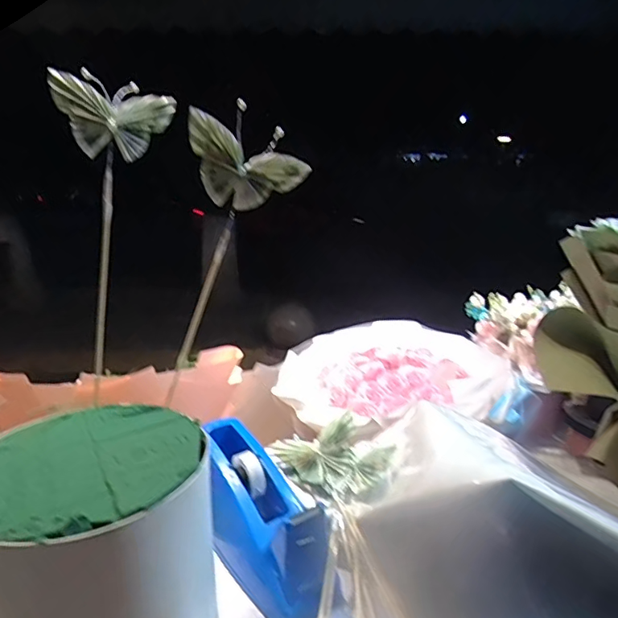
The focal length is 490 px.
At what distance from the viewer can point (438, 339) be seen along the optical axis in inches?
47.42

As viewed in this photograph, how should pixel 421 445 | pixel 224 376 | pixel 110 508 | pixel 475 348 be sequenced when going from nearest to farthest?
pixel 110 508
pixel 421 445
pixel 224 376
pixel 475 348

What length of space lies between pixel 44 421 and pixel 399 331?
94.2cm

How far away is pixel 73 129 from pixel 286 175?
18.5 centimetres

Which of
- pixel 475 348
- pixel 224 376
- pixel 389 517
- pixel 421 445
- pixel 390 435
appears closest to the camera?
pixel 389 517

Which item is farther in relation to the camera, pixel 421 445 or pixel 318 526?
pixel 421 445

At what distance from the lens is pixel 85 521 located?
11.32 inches

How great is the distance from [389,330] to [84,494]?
98.6cm

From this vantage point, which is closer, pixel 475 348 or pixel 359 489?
pixel 359 489

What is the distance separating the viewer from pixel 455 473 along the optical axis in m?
0.457

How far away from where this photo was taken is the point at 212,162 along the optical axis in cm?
42.2

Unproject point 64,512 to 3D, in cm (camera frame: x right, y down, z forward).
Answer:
(-14.6, 12.2, 29.2)

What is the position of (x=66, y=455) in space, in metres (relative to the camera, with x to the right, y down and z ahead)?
(-0.177, 0.106, 0.355)

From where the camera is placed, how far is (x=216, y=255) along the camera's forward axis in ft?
1.396

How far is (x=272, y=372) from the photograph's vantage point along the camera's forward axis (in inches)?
47.68

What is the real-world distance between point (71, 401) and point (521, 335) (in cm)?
116.6

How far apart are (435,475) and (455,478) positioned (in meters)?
0.023

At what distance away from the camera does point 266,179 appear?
438 millimetres

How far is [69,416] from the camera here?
0.410 metres

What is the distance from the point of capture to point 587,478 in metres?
0.609

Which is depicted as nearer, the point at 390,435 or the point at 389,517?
the point at 389,517

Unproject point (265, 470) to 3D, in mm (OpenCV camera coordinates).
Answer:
(-45, 170, 512)

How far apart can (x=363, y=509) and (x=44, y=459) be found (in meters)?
0.295
